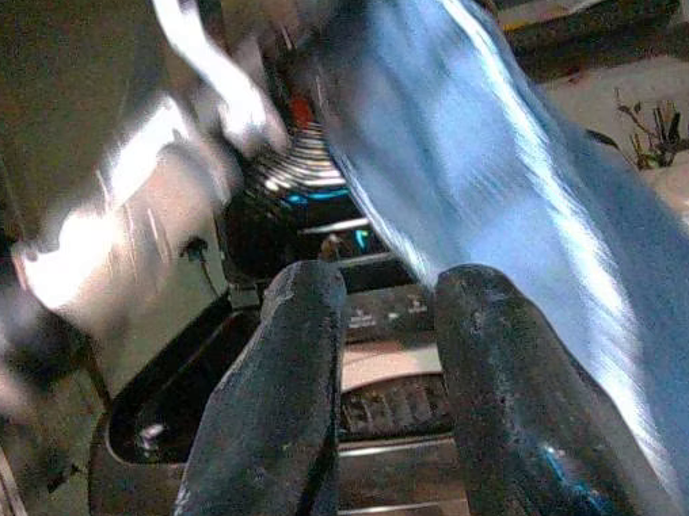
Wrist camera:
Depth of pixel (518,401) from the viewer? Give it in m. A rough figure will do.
0.06 meters

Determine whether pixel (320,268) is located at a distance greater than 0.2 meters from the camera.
No

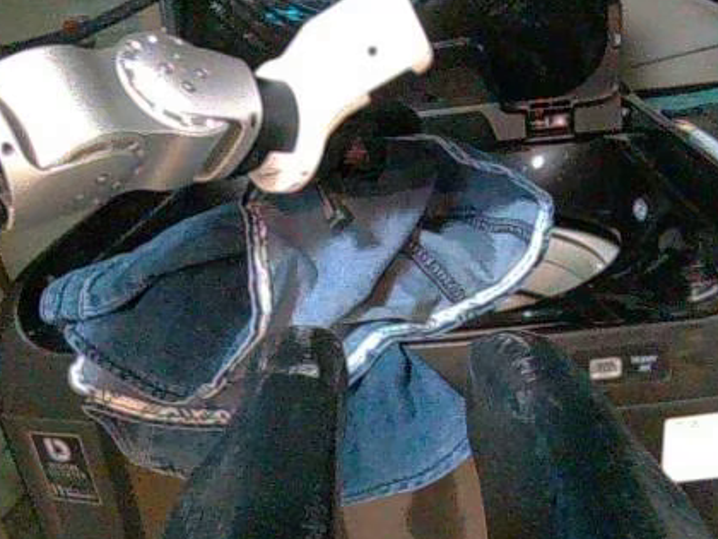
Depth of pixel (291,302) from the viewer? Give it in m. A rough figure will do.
0.40 meters

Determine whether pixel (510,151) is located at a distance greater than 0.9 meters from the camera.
No

